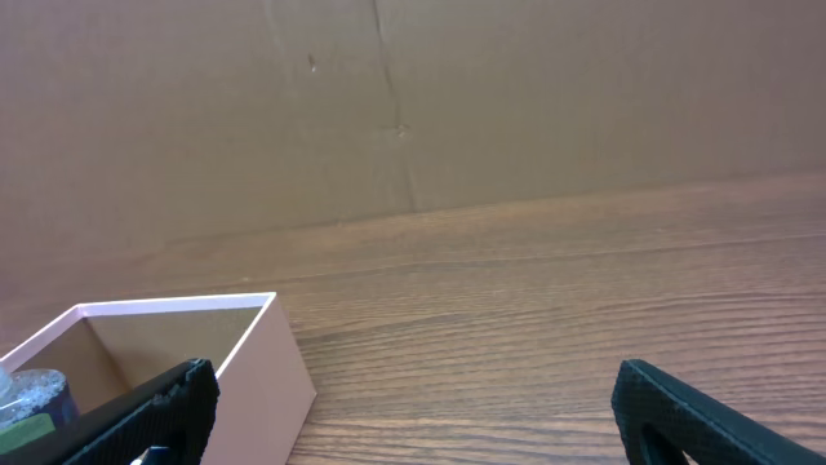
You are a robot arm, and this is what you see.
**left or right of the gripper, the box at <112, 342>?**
I'd say left.

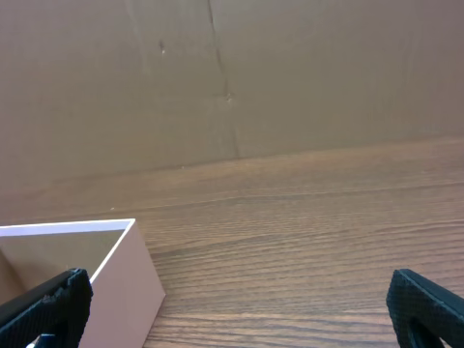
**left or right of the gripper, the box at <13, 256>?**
I'd say left.

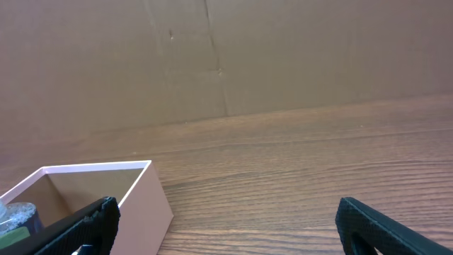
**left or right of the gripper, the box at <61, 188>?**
I'd say left.

